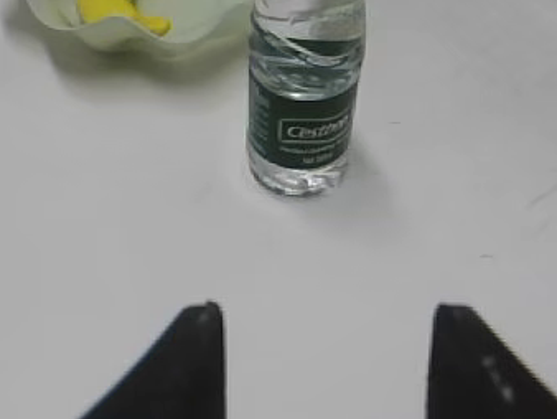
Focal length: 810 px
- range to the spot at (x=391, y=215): 45 cm
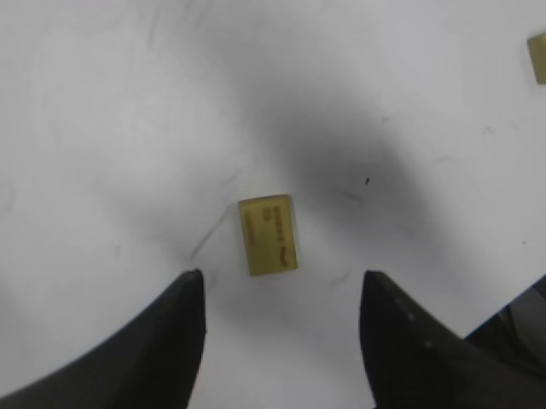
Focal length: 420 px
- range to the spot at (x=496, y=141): 20 cm
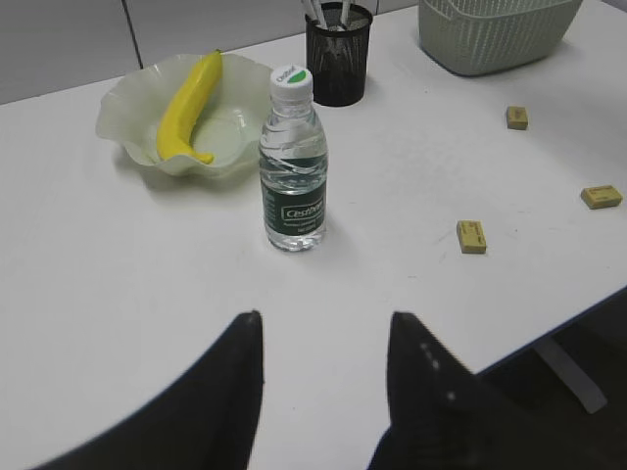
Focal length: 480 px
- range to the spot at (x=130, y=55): 67 cm
